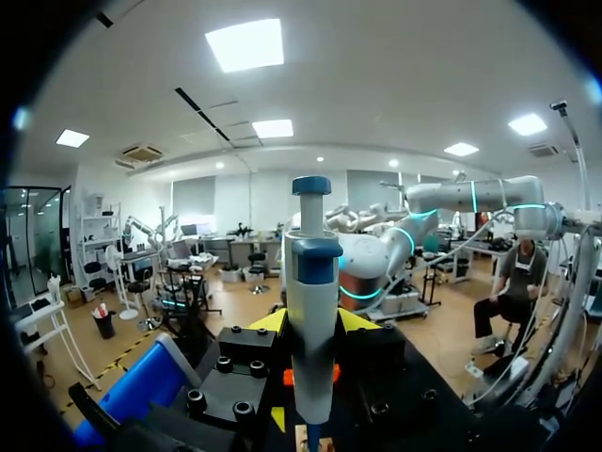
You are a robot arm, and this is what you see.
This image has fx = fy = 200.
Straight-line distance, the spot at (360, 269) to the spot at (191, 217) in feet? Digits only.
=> 19.7
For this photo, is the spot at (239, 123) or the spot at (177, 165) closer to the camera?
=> spot at (239, 123)
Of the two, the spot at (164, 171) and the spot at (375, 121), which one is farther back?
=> spot at (164, 171)
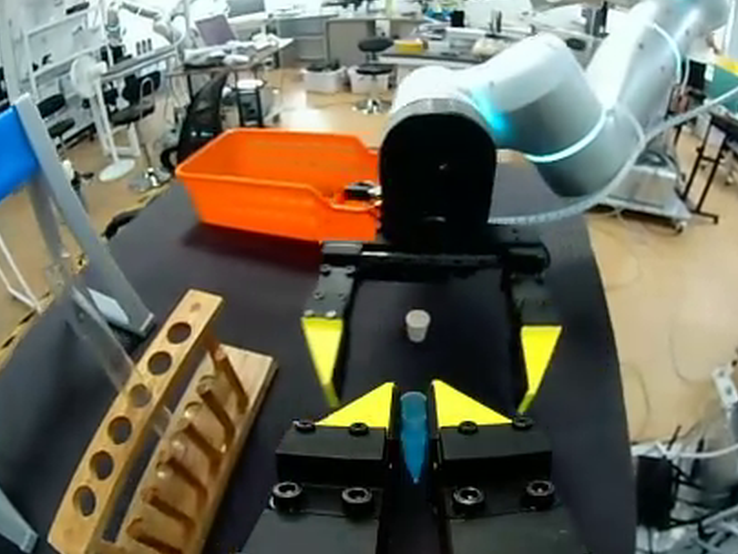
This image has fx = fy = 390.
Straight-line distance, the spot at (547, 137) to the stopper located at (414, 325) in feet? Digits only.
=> 0.7
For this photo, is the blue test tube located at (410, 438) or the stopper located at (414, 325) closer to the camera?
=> blue test tube
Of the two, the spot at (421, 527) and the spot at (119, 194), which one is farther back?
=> spot at (119, 194)
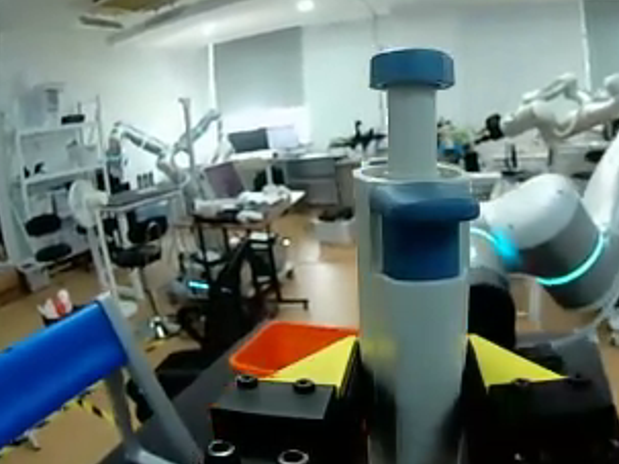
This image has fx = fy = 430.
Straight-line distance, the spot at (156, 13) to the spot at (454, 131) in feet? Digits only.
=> 11.8
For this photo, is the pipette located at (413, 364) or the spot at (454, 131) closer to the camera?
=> pipette located at (413, 364)
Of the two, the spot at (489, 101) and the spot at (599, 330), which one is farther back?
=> spot at (489, 101)
